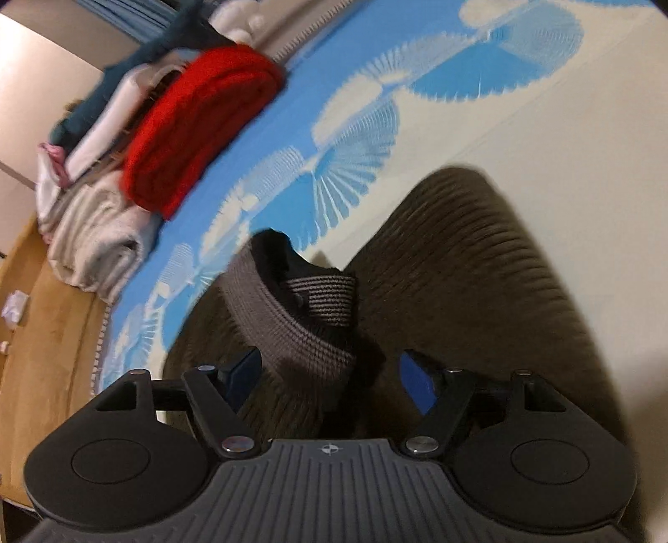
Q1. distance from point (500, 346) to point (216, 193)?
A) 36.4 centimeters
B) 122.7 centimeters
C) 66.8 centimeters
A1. C) 66.8 centimeters

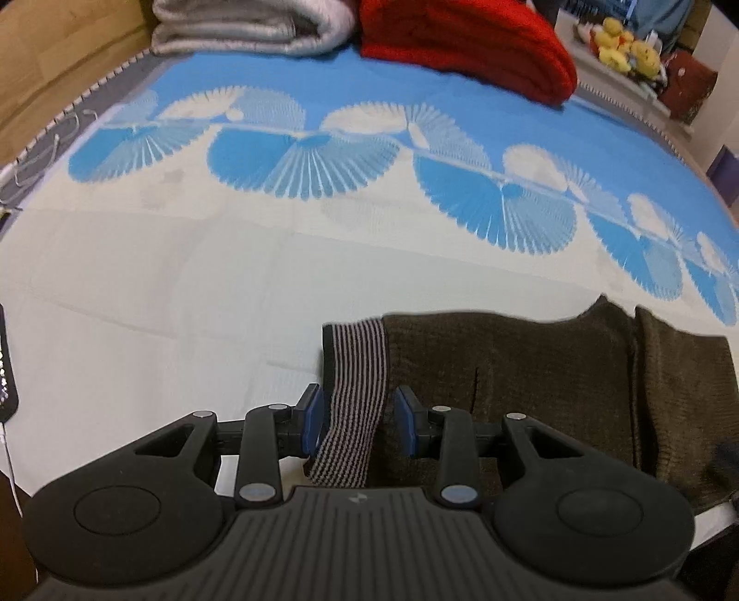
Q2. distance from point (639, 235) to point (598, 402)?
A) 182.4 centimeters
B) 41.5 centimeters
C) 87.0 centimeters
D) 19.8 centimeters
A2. B) 41.5 centimeters

